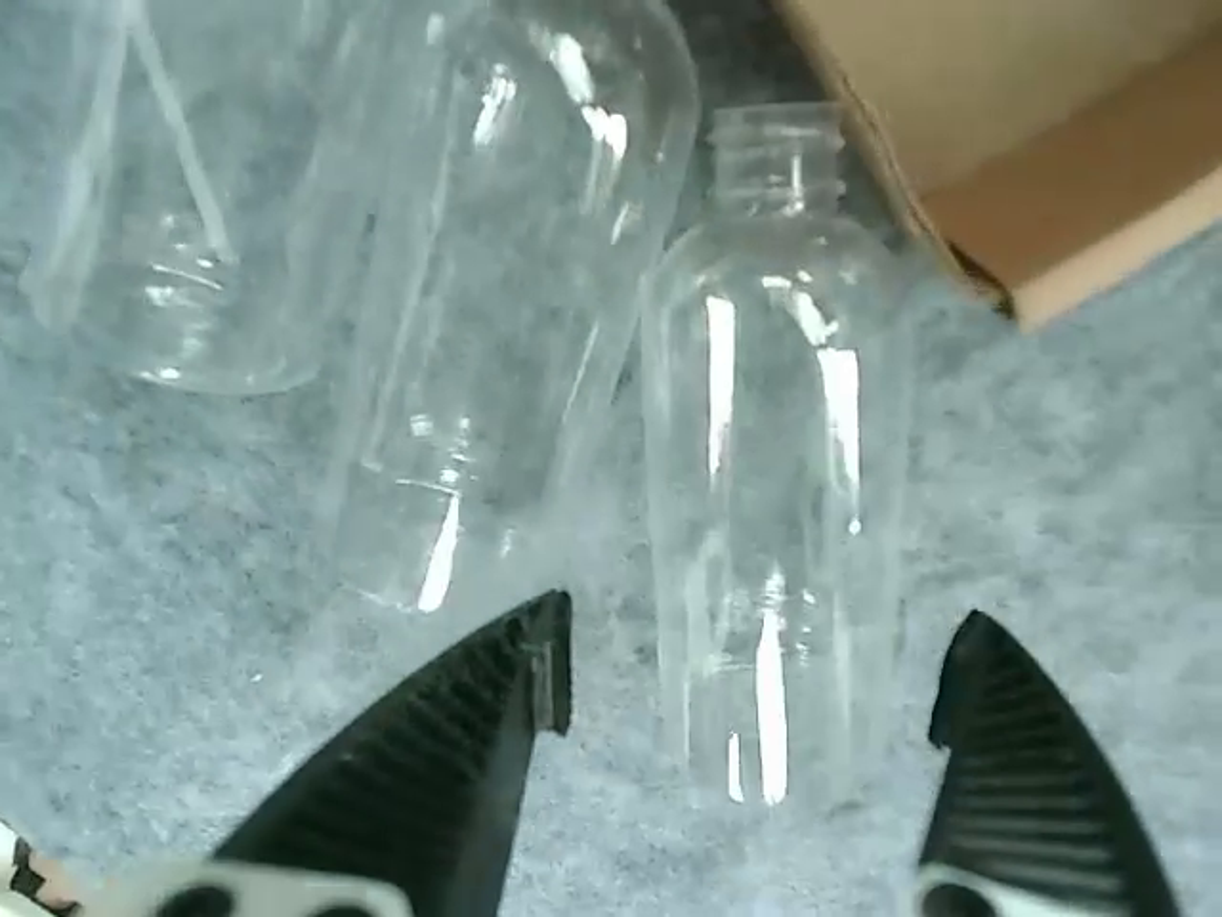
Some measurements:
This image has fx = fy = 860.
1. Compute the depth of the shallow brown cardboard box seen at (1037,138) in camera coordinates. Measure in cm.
14.1 centimeters
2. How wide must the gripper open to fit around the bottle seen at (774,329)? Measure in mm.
49 millimeters
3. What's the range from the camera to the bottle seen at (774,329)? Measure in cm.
15.6 centimeters
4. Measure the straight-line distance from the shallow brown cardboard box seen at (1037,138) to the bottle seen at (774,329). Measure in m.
0.052 meters
